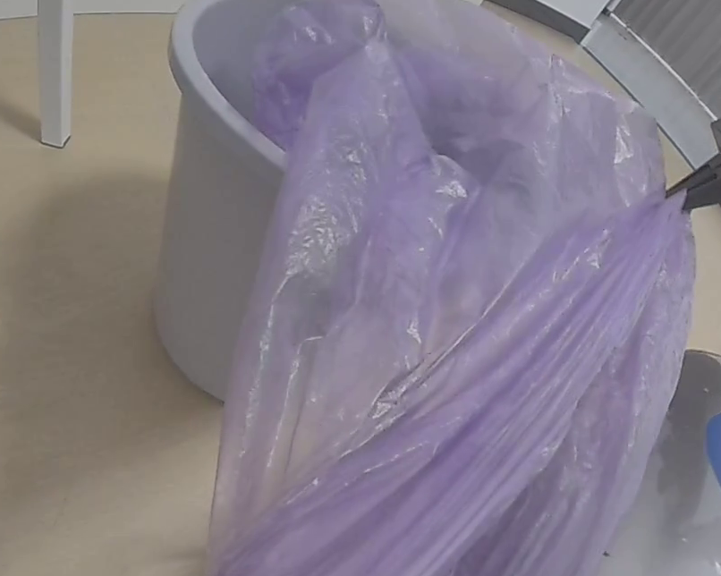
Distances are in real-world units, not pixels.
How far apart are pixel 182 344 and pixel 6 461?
0.154 meters

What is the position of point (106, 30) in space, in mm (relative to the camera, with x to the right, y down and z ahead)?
(-344, -396, 575)

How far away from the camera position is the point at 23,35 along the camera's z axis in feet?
1.632

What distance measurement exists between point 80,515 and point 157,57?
0.603m

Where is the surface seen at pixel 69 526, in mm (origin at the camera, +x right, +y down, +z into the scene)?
(-187, 159, 239)

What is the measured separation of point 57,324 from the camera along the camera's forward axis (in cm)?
31.3

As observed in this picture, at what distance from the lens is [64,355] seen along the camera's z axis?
0.994ft

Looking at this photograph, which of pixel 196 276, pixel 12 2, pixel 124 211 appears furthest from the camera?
pixel 12 2

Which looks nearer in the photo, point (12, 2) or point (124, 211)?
point (124, 211)

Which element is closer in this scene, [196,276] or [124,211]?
[196,276]

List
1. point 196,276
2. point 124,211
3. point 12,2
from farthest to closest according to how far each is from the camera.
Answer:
point 12,2 > point 124,211 > point 196,276

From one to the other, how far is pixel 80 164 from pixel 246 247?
325 mm

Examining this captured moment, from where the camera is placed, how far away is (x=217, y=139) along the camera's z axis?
0.562ft

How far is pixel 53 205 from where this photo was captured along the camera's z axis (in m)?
0.373

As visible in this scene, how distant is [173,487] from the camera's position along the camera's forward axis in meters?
0.293

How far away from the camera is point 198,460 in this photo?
0.313 metres

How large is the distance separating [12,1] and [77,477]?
0.666 metres

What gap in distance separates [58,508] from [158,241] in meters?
0.257

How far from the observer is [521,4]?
1.945 meters

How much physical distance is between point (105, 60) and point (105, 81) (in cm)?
5.6

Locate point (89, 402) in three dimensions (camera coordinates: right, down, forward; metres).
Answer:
(-0.198, 0.082, 0.294)

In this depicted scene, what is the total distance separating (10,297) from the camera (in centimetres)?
30.4
